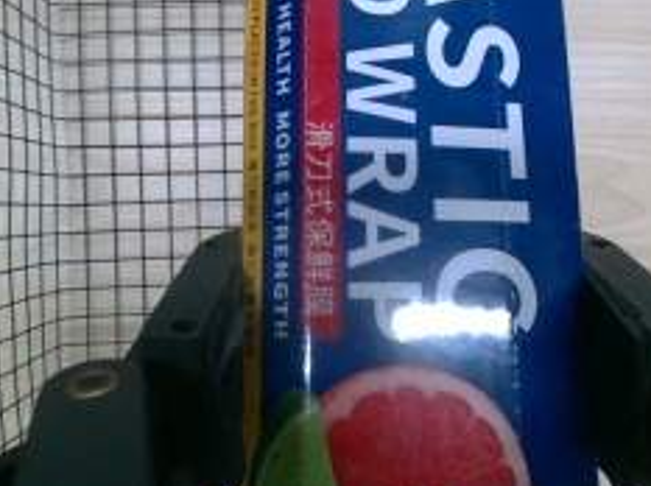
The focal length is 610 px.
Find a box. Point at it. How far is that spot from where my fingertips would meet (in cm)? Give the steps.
Where the fingertips would meet: pixel (395, 275), depth ≈ 11.4 cm
Box: pixel (423, 467), depth ≈ 7.6 cm
Ahead = object depth - fingertip depth = 7.6 - 11.4 = -3.8 cm
Right of the fingertips ≈ 0.0 cm
Down from the fingertips ≈ 2.2 cm
Distance = sqrt(ahead^2 + right^2 + down^2) = sqrt((-3.8)^2 + 0.0^2 + 2.2^2) = 4.4 cm
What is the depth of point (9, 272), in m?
0.274
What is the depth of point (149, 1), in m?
0.277
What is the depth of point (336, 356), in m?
0.077
